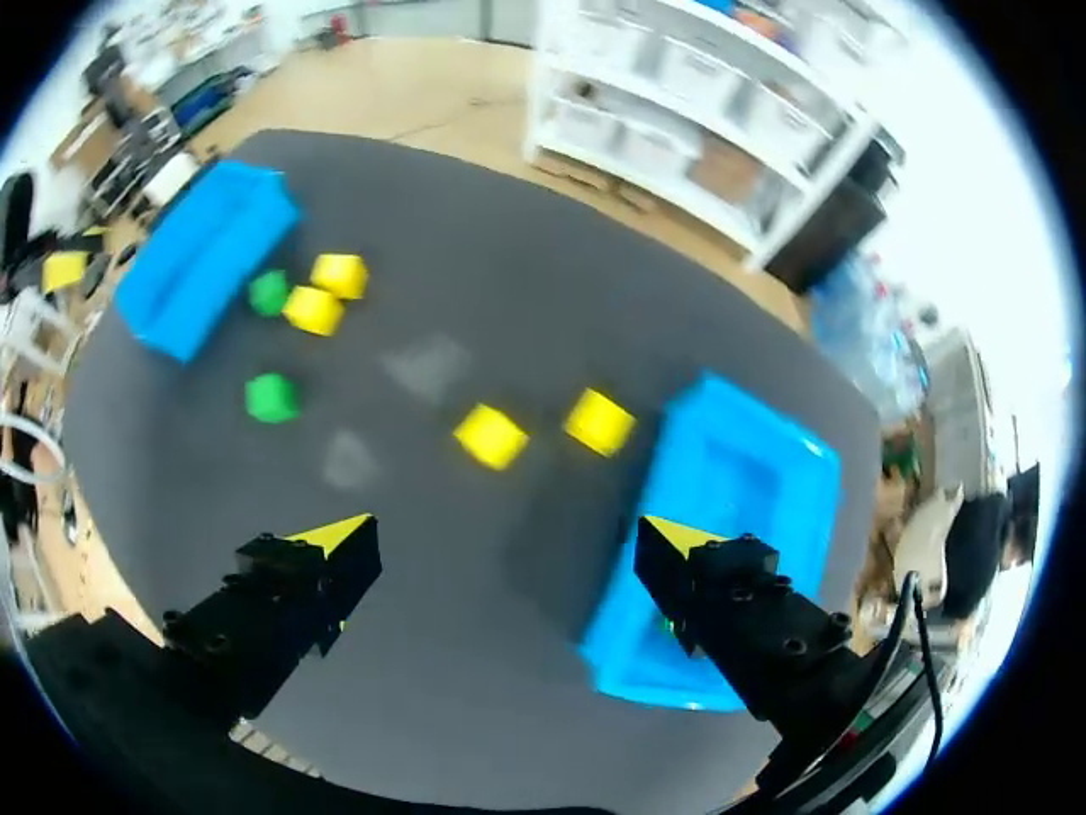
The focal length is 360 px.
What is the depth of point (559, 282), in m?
0.321
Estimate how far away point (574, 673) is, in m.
0.220
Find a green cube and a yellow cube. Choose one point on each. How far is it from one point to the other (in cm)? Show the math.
Green cube: pixel (268, 394), depth ≈ 23.8 cm
Yellow cube: pixel (487, 433), depth ≈ 24.6 cm
Offset across the image ≈ 18.3 cm
Depth offset = 24.6 - 23.8 = 0.8 cm
Total distance = sqrt(offset across the image^2 + depth offset^2) = sqrt(18.3^2 + 0.8^2) = 18.3 cm
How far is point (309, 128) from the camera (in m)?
1.381
